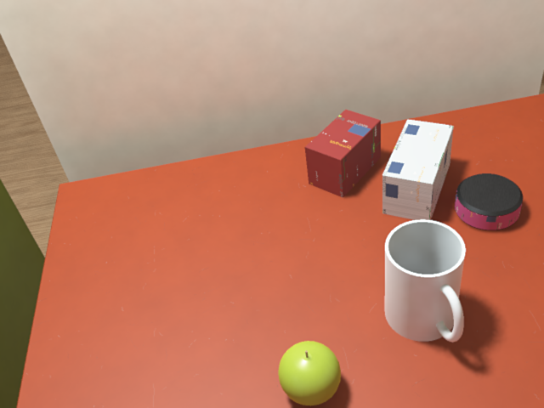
Straight-line distance, the mug at (424, 295) to the can at (488, 201): 23cm.
The box at (343, 152) appears at a camera distance of 84cm.
The spot at (234, 250) sits 83cm from the camera.
